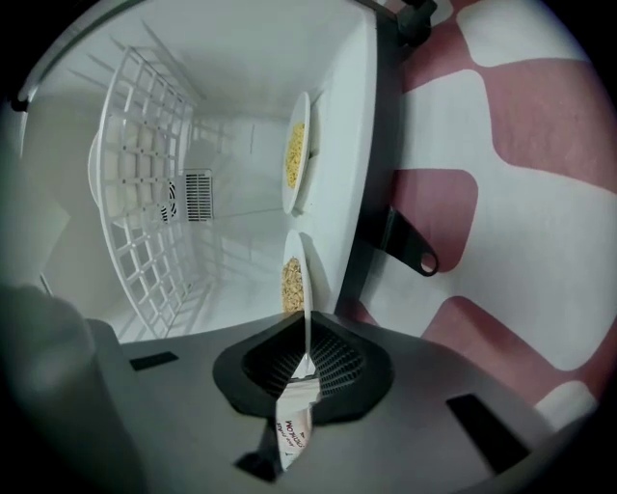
Between point (368,194) and point (443,225), how far is it in millimetres?
53mm.
Is it more than 400mm from the camera to point (252,150)? True or false?
False.
How far does point (249,191) lie from the point of view of this shot in millimetres?
252mm.
How much distance separates the camera from point (213,309) in millimetres?
221mm.
What's the difference between how far point (218,153) is and how far point (442,240) is from the camera in millimetres?
138mm.
I want to know how far point (443,225) is from the camera. Give it in millimetres.
73mm.
Measure point (252,150) to point (213,309), straight line. Give it in millimetres.
291mm.
